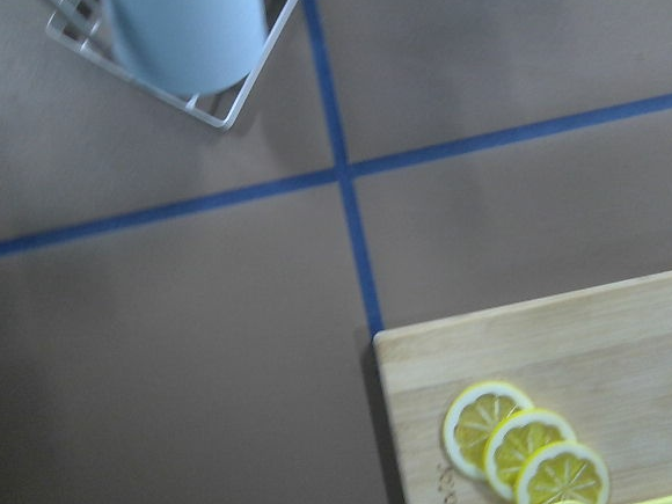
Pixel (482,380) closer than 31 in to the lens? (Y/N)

Y

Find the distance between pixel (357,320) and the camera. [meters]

Somewhere near 0.349 m.

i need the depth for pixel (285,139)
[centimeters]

Estimated at 35.3 cm.

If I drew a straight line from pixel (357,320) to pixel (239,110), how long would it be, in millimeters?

My estimate is 157 mm.

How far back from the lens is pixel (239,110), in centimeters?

Maybe 35.1 cm.

